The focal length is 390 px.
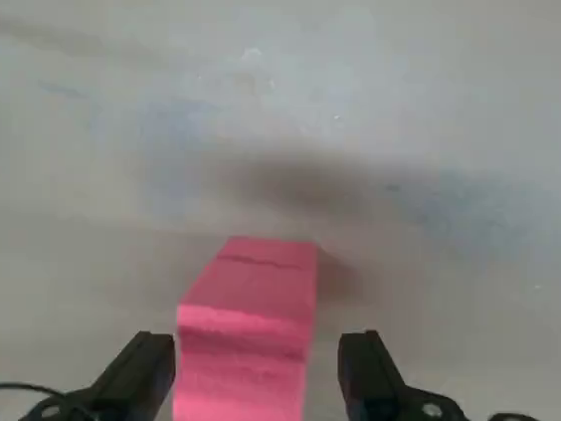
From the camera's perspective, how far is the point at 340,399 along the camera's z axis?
0.301 metres

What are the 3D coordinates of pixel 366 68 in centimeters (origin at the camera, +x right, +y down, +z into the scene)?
(5.6, -9.3, 25.1)

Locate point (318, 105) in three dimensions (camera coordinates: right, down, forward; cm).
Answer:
(2.6, -7.0, 25.8)

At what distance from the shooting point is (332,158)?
0.868 ft

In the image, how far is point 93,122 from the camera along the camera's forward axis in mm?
271

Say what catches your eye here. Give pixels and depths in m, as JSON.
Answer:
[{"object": "small matte red rectangular block", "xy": [249, 332], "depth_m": 0.158}]

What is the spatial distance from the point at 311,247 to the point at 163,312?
12.7cm

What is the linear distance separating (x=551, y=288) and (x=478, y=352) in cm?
7.0

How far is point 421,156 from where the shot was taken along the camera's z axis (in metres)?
0.260

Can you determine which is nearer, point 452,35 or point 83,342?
point 452,35

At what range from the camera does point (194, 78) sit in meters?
0.260

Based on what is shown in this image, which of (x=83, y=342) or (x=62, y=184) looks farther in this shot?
(x=83, y=342)

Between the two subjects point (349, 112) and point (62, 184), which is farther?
point (62, 184)

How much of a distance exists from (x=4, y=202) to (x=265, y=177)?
19.8 cm

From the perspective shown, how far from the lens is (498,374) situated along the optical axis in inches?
11.36

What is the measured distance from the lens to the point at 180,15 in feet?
0.830

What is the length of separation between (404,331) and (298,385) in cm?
15.3

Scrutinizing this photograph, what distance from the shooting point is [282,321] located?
6.17 inches
